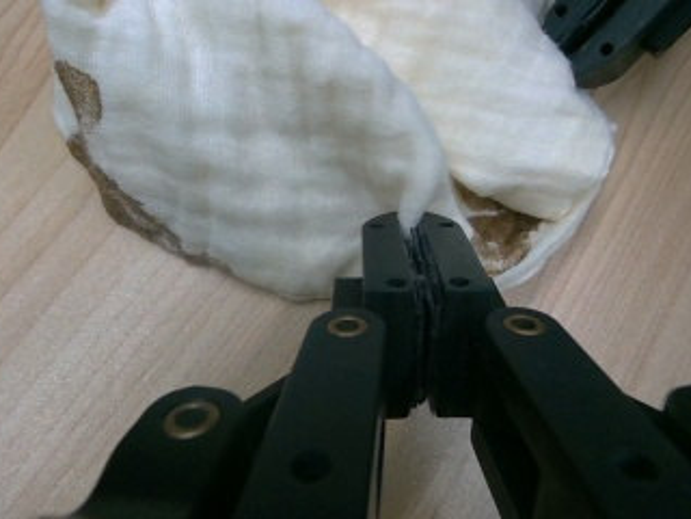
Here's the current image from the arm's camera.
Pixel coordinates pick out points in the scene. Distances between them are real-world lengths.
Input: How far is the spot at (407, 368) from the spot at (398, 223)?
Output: 1.1 in
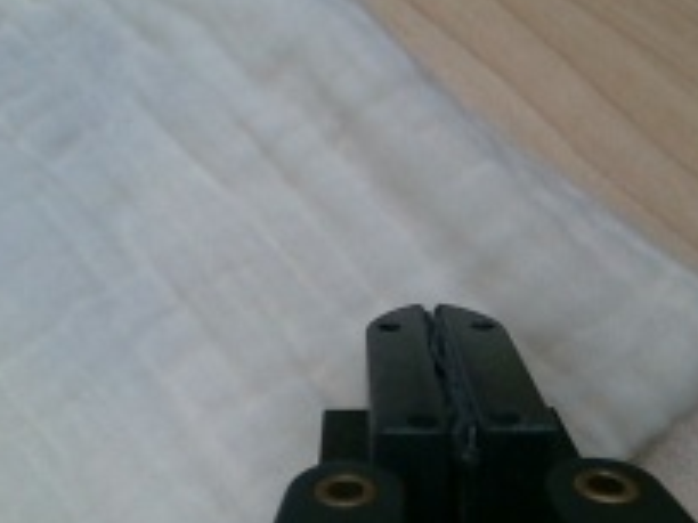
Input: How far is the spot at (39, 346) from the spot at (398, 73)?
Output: 3.4 in
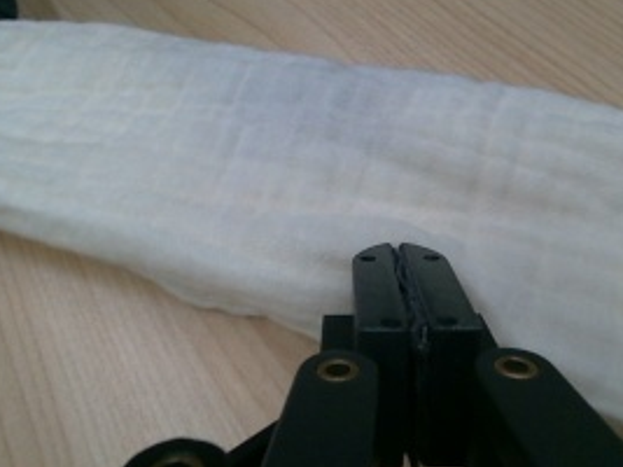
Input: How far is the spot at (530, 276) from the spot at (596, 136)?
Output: 1.4 in
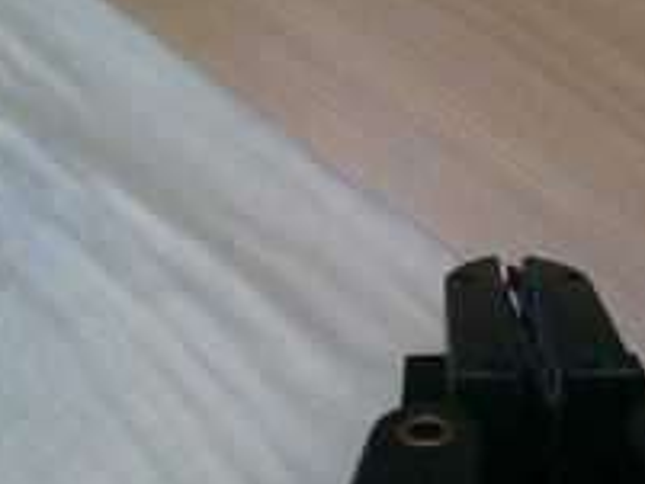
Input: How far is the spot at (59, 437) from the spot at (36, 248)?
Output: 2.0 in
